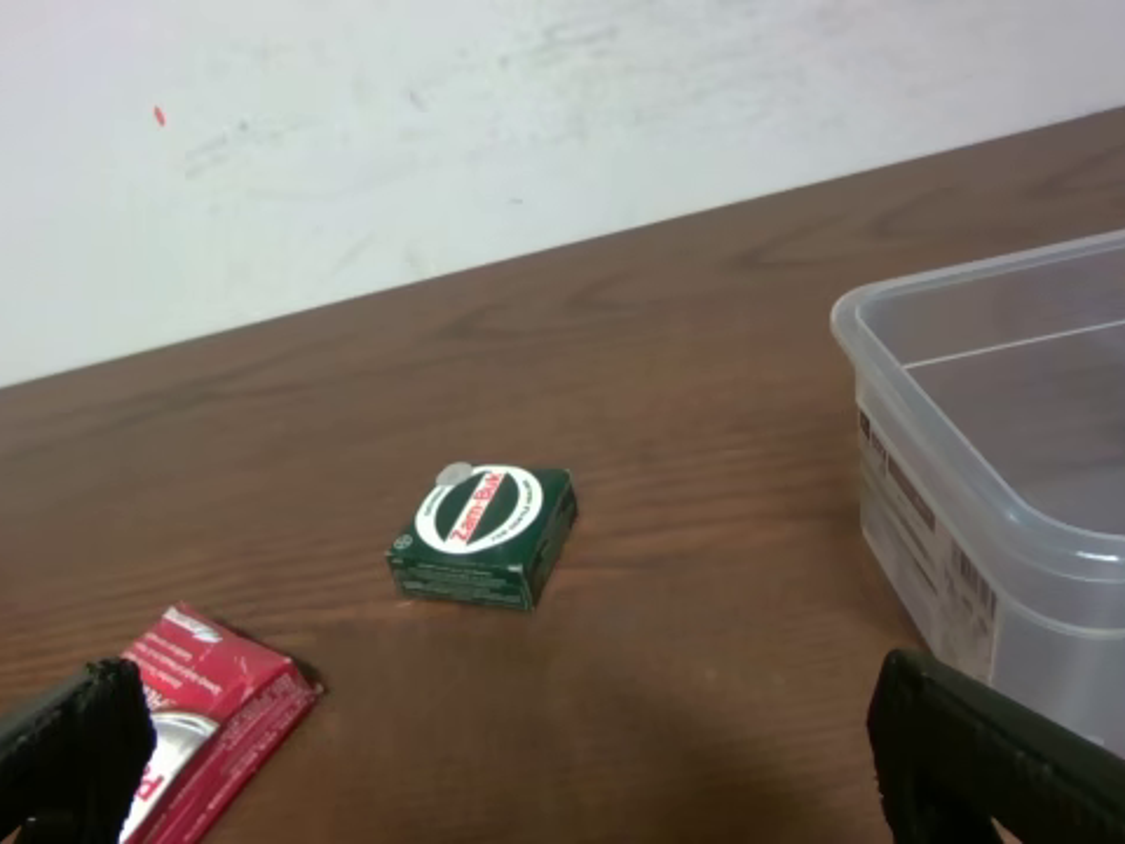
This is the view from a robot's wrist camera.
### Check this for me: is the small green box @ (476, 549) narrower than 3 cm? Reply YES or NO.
NO

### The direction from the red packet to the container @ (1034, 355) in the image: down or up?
up

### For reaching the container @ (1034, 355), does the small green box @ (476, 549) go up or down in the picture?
up

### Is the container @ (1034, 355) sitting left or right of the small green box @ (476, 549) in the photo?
right

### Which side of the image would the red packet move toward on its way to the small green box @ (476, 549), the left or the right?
right

